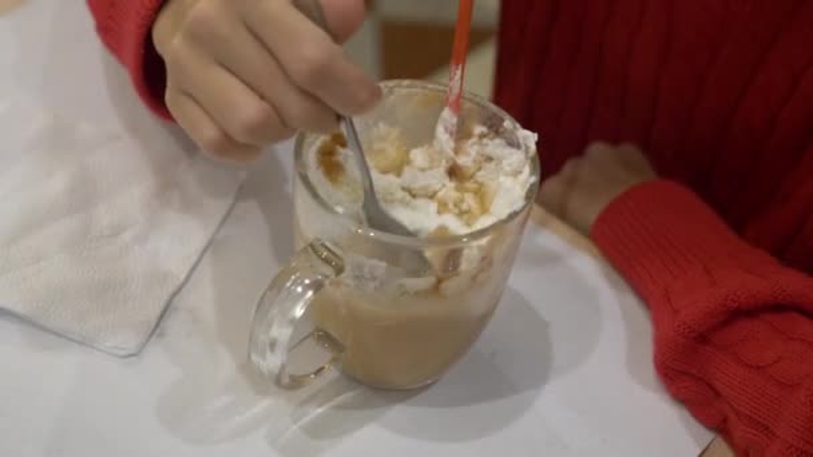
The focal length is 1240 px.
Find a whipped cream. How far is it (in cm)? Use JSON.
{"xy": [429, 179], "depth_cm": 43.8}
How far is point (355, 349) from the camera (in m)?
0.439
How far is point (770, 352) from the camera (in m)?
0.450
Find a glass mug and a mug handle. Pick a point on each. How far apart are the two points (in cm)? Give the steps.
Glass mug: pixel (380, 270), depth ≈ 41.1 cm
Mug handle: pixel (290, 312), depth ≈ 40.7 cm
Difference across the image ≈ 3.2 cm
Depth difference = 41.1 - 40.7 = 0.4 cm
Straight-line distance = √(difference across the image² + depth difference²) = √(3.2² + 0.4²) = 3.2 cm
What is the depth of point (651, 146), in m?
0.627
